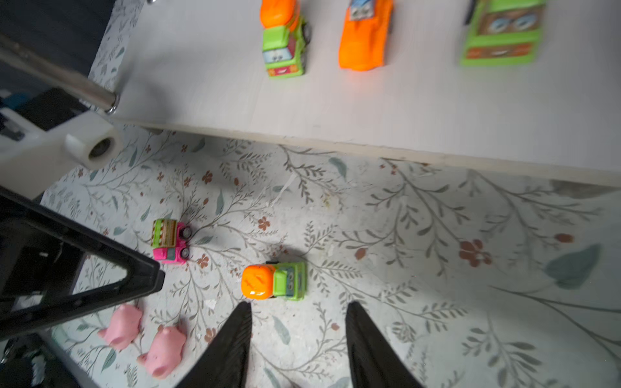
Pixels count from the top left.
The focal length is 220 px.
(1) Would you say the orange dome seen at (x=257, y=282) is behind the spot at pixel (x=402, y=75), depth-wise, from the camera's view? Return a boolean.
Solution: true
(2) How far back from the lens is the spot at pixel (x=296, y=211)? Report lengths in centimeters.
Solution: 22 centimeters, roughly.
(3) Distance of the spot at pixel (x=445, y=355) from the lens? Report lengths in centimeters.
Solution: Approximately 15 centimeters.
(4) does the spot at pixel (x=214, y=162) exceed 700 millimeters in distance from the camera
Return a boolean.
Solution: false
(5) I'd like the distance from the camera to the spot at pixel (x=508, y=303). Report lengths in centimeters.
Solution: About 14 centimeters.
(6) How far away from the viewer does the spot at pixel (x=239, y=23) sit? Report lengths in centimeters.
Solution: I'd say 22 centimeters.
